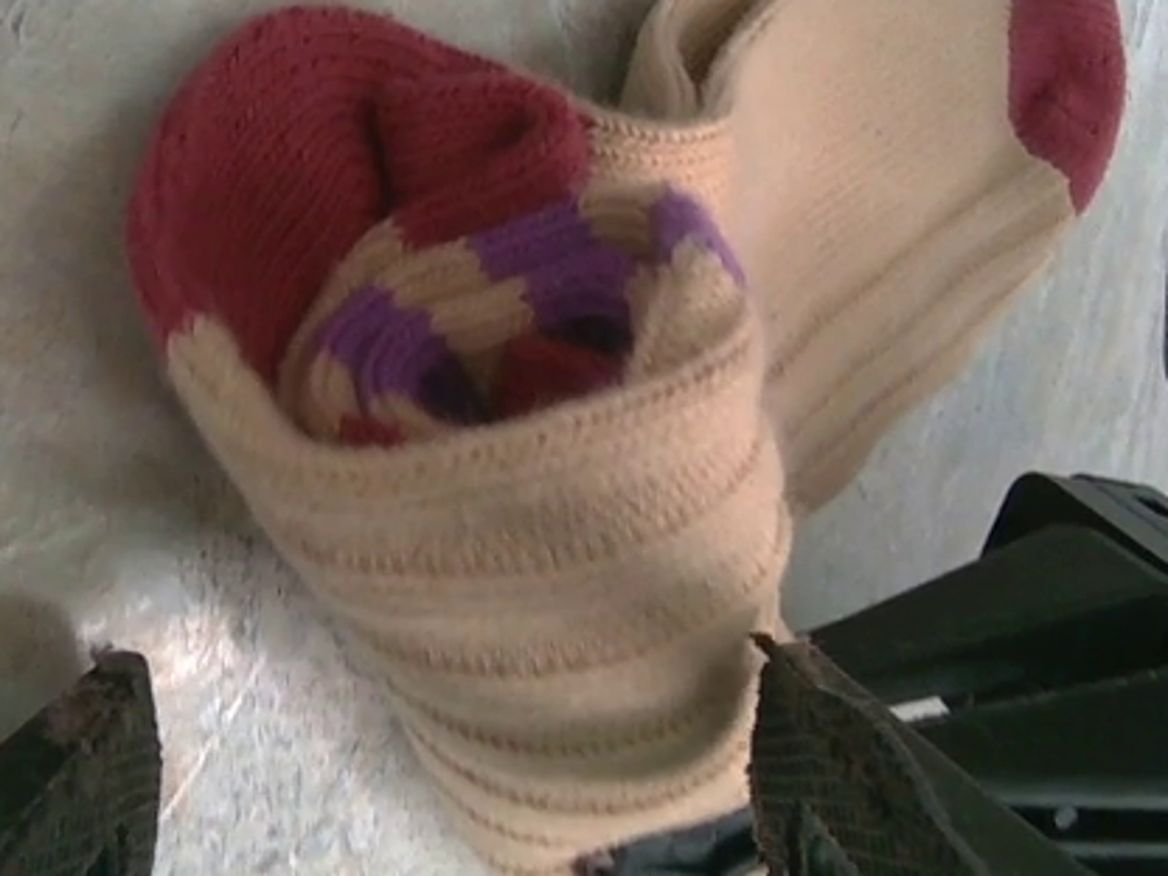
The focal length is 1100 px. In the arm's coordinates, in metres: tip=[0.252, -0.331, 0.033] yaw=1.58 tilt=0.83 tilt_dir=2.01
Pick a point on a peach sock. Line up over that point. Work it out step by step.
Peach sock: at (518, 495)
Spot straight below the gripper: (450, 705)
Offset right in the image ~ 0.001 m
Offset up in the image ~ 0.021 m
Image right, in the arm's axes = (cos(yaw), sin(yaw)) = (cos(1.58), sin(1.58)) = (-0.009, 1.000)
Image up, in the arm's axes = (-sin(yaw), cos(yaw)) = (-1.000, -0.009)
Move = offset right * image right + offset up * image up = 0.001 * (-0.009, 1.000) + 0.021 * (-1.000, -0.009) = (-0.021, 0.001) m
New position = tip + move = (0.252, -0.331) + (-0.021, 0.001) = (0.231, -0.330) m
Distance to move = sqrt((-0.021)**2 + 0.001**2) = 0.021 m
Lined up already (within 0.02 m)? 0.021 >= 0.02, so no
